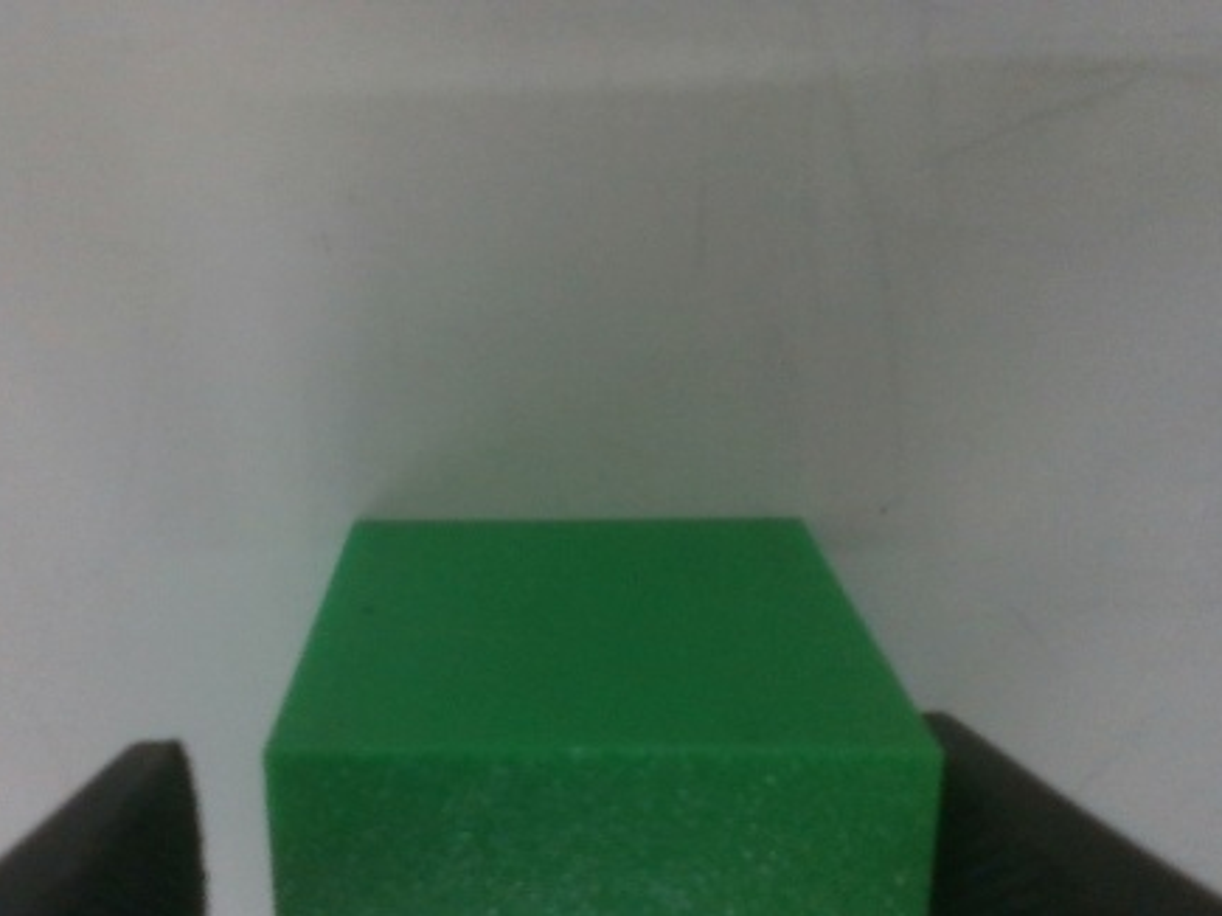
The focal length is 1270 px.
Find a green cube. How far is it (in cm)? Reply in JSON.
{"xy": [605, 754], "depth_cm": 9.6}
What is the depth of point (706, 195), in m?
0.128
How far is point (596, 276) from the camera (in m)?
0.130
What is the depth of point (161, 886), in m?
0.108
